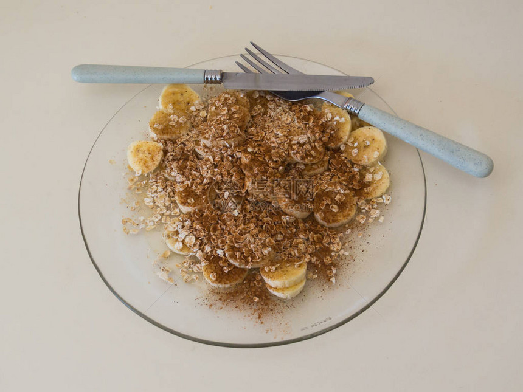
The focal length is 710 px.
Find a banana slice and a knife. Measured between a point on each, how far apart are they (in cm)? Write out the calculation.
Banana slice: pixel (247, 257), depth ≈ 48.2 cm
Knife: pixel (217, 78), depth ≈ 55.0 cm
Difference across the image ≈ 13.5 cm
Depth difference = 55.0 - 48.2 = 6.8 cm
Distance = √(difference across the image² + depth difference²) = √(13.5² + 6.8²) = 15.1 cm
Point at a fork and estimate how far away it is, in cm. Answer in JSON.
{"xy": [380, 120], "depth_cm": 51.9}
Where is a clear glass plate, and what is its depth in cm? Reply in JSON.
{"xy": [185, 296], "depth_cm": 48.6}
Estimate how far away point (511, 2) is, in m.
0.62
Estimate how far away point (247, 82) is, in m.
0.55
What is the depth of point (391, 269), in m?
0.48
